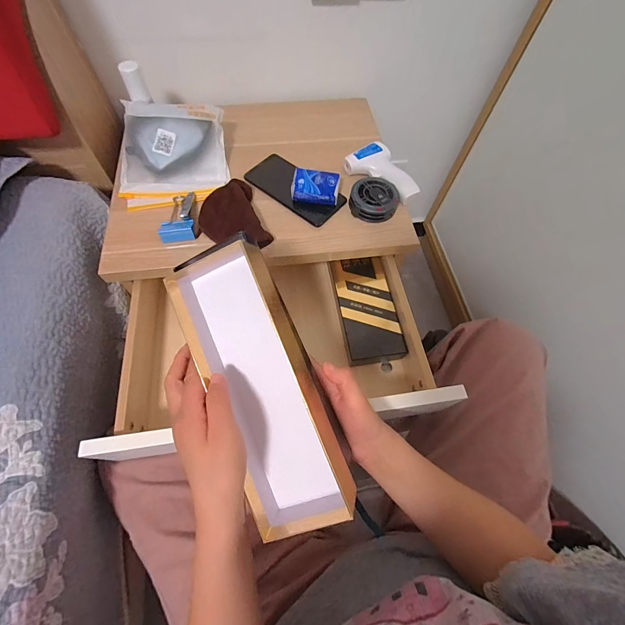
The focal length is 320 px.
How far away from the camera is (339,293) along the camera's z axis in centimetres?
55.4

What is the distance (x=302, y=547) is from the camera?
44.0cm

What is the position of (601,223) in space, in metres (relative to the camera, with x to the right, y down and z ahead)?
(0.488, -0.152, 0.545)

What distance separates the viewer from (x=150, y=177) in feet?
1.766

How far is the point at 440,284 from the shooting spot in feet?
3.599

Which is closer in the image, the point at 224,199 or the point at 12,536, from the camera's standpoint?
the point at 12,536

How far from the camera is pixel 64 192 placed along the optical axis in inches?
19.58

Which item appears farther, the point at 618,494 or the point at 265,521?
the point at 618,494

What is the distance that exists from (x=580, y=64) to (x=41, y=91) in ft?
2.645

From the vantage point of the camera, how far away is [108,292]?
531mm

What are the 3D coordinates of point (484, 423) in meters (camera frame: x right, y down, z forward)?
(0.247, 0.158, 0.469)

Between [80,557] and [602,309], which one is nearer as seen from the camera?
[80,557]

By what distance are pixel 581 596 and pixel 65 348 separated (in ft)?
1.897

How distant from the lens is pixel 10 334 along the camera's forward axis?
1.308 ft

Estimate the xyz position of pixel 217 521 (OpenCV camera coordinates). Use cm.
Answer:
(-7.6, 16.6, 26.1)

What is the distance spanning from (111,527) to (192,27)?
837 mm

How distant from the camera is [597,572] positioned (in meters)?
0.281

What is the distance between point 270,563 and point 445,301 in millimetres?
903

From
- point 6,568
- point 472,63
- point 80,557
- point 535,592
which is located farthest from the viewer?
point 472,63

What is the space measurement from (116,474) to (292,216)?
46.9 centimetres

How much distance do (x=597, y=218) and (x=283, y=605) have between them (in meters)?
0.743

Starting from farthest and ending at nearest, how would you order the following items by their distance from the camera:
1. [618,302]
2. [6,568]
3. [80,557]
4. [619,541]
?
[619,541] > [618,302] > [80,557] > [6,568]

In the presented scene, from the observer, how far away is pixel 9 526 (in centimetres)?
33.7
